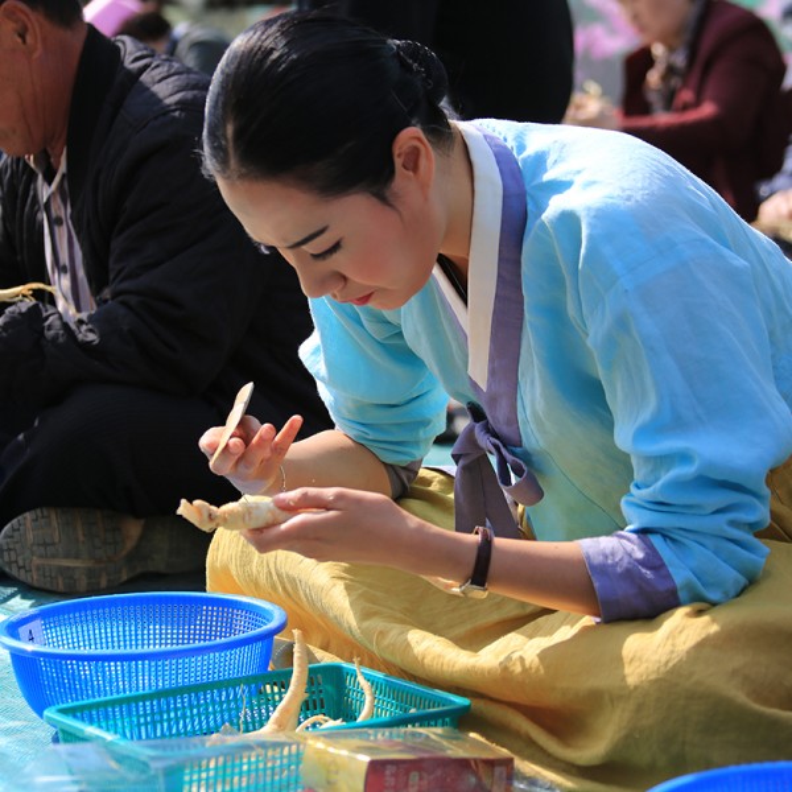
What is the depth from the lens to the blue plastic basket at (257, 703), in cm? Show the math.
Edge pixels: (45, 716), (468, 700)
Real size across the line of sight ≈ 36.9 cm
Size in pixels = √((468 - 45)² + (716 - 700)²) = 423 px
Focal length ≈ 3340 px
Depth = focal length × real size / size in pixels = 3340 × 36.9 / 423 = 291.4 cm
